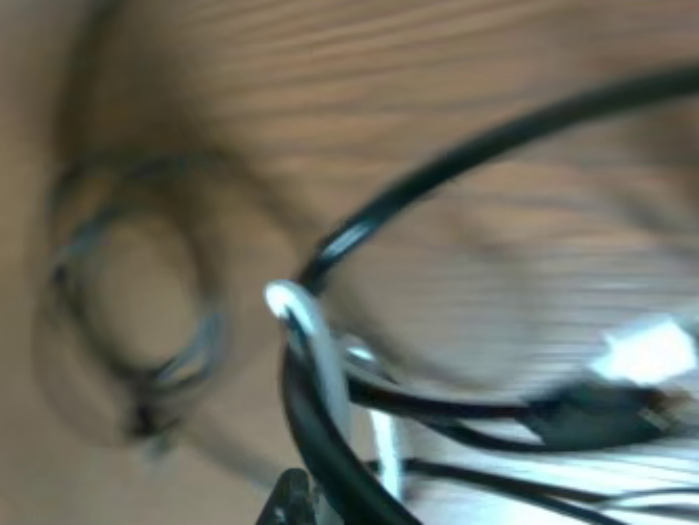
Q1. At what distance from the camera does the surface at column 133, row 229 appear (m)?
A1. 0.348 m

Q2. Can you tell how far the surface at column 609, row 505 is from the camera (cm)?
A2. 23.4 cm

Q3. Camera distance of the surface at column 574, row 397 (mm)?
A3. 237 mm

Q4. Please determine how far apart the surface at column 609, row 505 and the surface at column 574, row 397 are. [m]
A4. 0.038 m

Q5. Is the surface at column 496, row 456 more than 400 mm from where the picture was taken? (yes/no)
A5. No

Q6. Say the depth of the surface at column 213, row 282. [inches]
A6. 12.7 in

